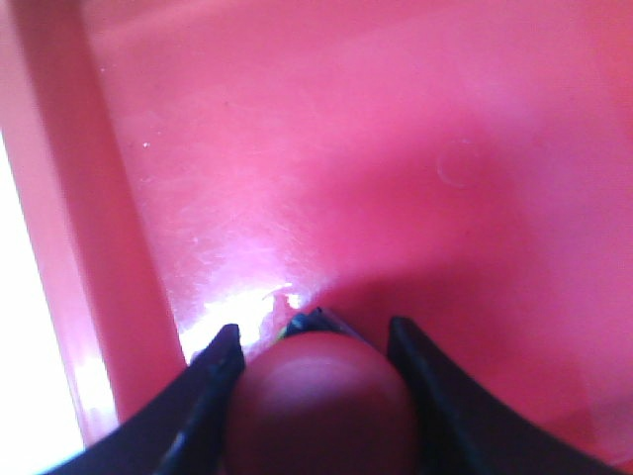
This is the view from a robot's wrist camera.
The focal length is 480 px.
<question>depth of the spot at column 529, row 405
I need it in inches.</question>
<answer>6.2 in, roughly.</answer>
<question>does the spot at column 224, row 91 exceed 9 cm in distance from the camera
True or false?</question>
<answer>true</answer>
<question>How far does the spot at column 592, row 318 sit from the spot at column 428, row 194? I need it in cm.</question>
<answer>Looks like 6.6 cm.</answer>
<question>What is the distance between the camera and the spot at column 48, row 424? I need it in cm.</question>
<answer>Roughly 16.7 cm.</answer>
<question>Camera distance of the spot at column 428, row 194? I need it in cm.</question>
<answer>The depth is 16.7 cm.</answer>
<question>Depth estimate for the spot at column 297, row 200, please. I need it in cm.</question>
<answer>16.9 cm, roughly.</answer>
